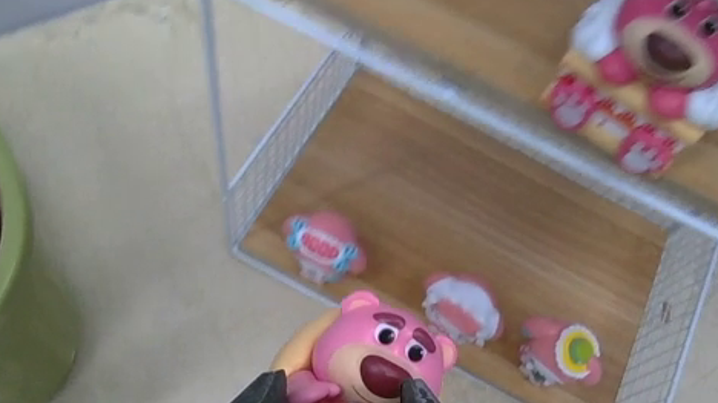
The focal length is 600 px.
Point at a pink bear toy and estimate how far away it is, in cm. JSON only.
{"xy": [559, 353], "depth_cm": 37.3}
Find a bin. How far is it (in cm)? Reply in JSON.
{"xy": [3, 360], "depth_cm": 27.5}
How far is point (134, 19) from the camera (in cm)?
49.1
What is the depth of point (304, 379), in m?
0.150
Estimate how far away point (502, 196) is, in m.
0.473
